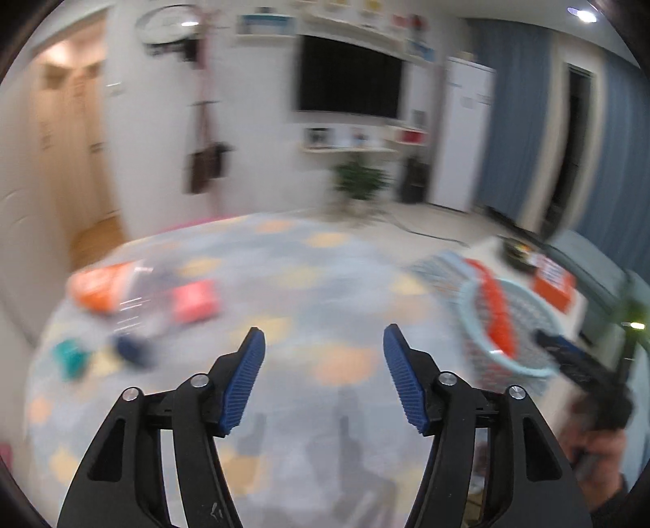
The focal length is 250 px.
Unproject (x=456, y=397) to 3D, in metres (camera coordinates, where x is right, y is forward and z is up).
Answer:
(0.041, 0.062, -0.040)

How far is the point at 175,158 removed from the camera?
1.313m

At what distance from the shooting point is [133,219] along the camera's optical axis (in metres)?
1.357

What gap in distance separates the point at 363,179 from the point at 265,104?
0.967 m

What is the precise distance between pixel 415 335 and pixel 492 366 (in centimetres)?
21.0

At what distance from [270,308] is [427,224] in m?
2.193

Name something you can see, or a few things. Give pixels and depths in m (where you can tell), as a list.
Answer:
- orange packet (102, 286)
- pink-red packet (195, 301): 0.239 m
- round table (284, 284): 0.299 m

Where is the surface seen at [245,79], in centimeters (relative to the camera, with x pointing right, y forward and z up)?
(-52.4, 124.4, 125.1)

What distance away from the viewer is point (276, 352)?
0.738 feet

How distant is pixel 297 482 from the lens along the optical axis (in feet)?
0.430

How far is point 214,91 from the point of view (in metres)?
1.196

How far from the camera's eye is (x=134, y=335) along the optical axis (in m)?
0.216

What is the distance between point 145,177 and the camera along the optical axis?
126.0cm

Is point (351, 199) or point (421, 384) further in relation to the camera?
point (351, 199)

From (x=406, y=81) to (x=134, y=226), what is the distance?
262.9 centimetres

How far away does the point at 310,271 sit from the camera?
0.321 metres

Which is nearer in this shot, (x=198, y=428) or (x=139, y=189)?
(x=198, y=428)

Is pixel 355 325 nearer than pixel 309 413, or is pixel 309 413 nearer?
pixel 309 413
